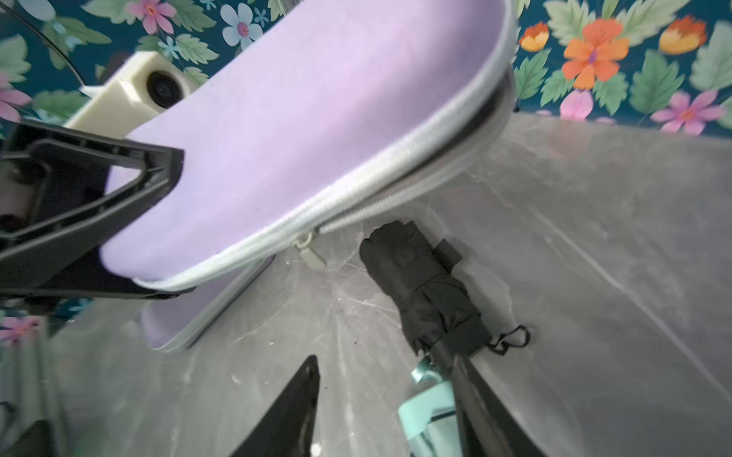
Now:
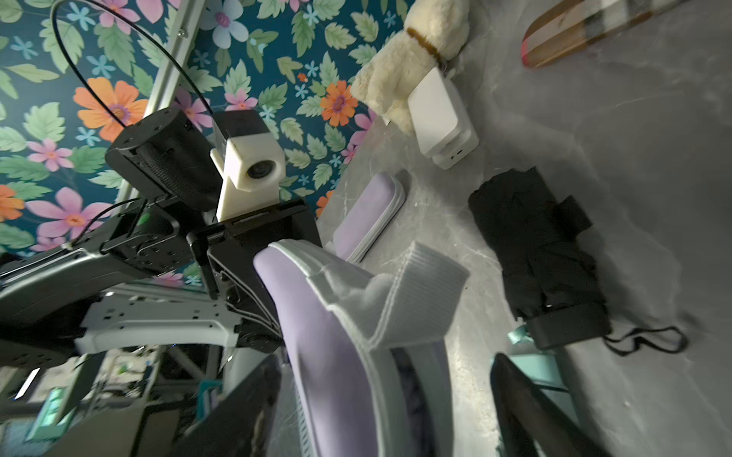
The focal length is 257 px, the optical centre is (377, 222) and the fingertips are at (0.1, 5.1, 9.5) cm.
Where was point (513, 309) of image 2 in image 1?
[414, 343]
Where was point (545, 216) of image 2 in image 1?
[428, 255]
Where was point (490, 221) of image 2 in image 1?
[386, 261]
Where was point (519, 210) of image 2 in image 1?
[408, 251]
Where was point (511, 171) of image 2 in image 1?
[396, 222]
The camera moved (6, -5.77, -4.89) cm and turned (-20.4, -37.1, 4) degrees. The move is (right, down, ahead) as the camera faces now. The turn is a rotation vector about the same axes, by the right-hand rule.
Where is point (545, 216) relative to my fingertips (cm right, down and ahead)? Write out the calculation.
Same point in image 1: (428, 255)
Lens distortion: small
Without the rotation = (428, 255) rotated by (20.4, 37.1, -4) degrees = (673, 138)
Disparity in x = 673 - 545 = 128 px
Pixels from centre = 673 - 377 = 296 px
Depth = (focal length * move right - pixels from centre * move ahead) / disparity = (257 * 6 - 296 * (-4.89)) / 128 = (1542 - (-1447.44)) / 128 = 2989.44 / 128 = 23.4 cm
Right of the camera = (x - centre x) * depth / focal length = (545 - 377) * 23.4 / 257 = 15.3 cm
Down from the camera = (y - centre y) * depth / focal length = (216 - 222) * 23.4 / 257 = -0.5 cm
From the fingertips = (right, down, depth) - fingertips = (15.3, -0.5, 23.4) - (0.1, 5.1, 9.5) = (15.2, -5.6, 13.9) cm
Would the fingertips close on that exact spot? no
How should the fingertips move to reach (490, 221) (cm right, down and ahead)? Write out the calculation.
Same point in image 1: (386, 261)
Lens distortion: small
Without the rotation = (386, 261) rotated by (20.4, 37.1, -4) degrees = (590, 154)
Disparity in x = 590 - 490 = 100 px
Pixels from centre = 590 - 377 = 213 px
Depth = (focal length * move right - pixels from centre * move ahead) / disparity = (257 * 6 - 213 * (-4.89)) / 100 = (1542 - (-1041.57)) / 100 = 2583.57 / 100 = 25.8 cm
Right of the camera = (x - centre x) * depth / focal length = (490 - 377) * 25.8 / 257 = 11.3 cm
Down from the camera = (y - centre y) * depth / focal length = (221 - 222) * 25.8 / 257 = -0.1 cm
From the fingertips = (right, down, depth) - fingertips = (11.3, -0.1, 25.8) - (0.1, 5.1, 9.5) = (11.2, -5.2, 16.3) cm
Would the fingertips close on that exact spot? no
